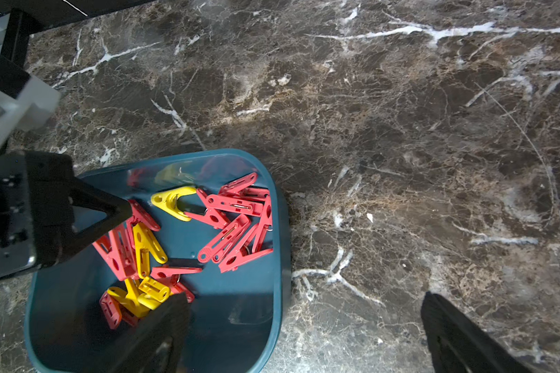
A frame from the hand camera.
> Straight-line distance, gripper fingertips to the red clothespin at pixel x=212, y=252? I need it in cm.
Roughly 17.7 cm.
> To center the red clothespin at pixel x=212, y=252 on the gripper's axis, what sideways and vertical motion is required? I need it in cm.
Go 9.5 cm left and 9.2 cm down.
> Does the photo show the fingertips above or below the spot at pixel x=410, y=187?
The fingertips appear below the spot at pixel x=410, y=187 in the photo.
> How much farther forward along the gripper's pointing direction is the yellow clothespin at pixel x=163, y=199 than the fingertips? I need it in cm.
Approx. 16.0 cm.
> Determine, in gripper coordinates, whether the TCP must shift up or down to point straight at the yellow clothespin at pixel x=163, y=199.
It's down in the gripper's frame.
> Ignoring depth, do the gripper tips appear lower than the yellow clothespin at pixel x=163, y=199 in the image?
Yes.
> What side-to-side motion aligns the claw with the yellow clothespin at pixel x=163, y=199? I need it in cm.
It comes to 16.0 cm left.
